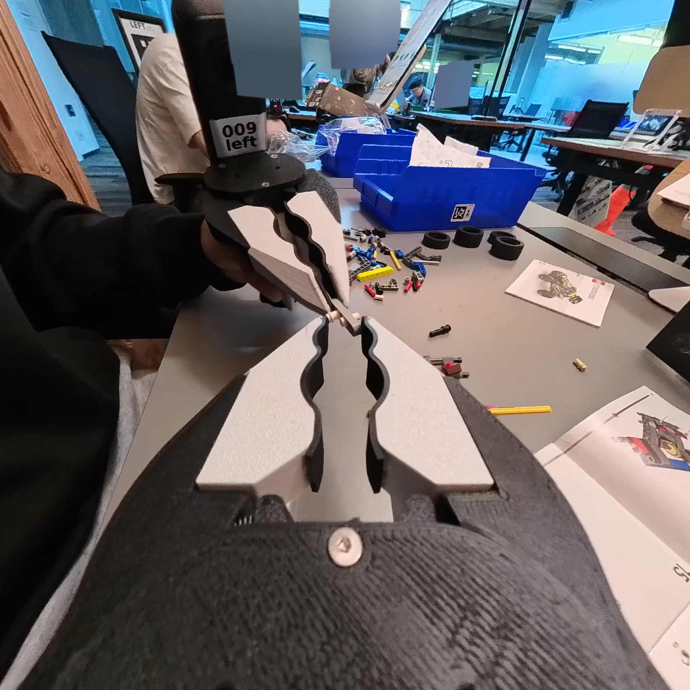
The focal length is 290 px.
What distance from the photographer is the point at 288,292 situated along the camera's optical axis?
0.548 ft

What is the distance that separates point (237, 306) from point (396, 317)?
0.559 ft

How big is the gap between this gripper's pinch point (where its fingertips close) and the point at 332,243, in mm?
52

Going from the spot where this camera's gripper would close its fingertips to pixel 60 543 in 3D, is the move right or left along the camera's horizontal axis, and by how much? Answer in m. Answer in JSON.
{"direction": "left", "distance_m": 0.165}

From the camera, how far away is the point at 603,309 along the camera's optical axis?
350 mm

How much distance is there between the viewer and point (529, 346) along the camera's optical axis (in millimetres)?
290

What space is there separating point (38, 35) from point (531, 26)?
7002 mm

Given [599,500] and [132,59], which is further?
[132,59]

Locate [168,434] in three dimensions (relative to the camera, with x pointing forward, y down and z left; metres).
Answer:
(0.192, 0.059, 0.117)

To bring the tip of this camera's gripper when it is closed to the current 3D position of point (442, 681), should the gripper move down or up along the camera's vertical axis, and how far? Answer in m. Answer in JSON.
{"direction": "down", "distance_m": 0.057}

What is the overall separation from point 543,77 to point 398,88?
612.8cm

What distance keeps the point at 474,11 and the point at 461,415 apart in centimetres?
751.9

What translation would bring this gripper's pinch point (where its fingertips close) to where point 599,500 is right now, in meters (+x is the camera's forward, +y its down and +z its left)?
(0.022, 0.108, -0.153)

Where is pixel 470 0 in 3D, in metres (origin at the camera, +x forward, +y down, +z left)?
(4.632, -5.506, -2.004)

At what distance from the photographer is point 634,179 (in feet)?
5.07

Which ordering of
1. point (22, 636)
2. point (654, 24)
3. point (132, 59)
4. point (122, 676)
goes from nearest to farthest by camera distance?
point (122, 676) → point (22, 636) → point (132, 59) → point (654, 24)

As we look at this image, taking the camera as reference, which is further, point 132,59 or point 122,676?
point 132,59

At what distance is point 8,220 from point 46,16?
566.3 cm

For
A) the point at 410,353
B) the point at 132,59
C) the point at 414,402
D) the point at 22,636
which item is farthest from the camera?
the point at 132,59

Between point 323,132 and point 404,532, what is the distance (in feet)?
3.24

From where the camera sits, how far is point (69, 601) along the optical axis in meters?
0.16

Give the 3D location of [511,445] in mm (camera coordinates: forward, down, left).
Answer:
(72, 25, -41)

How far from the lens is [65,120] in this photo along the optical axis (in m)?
3.35

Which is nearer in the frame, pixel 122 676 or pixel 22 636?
pixel 122 676

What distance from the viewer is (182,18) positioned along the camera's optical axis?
141mm

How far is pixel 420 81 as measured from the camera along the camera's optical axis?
3934 millimetres

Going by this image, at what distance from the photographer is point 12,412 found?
6.33 inches
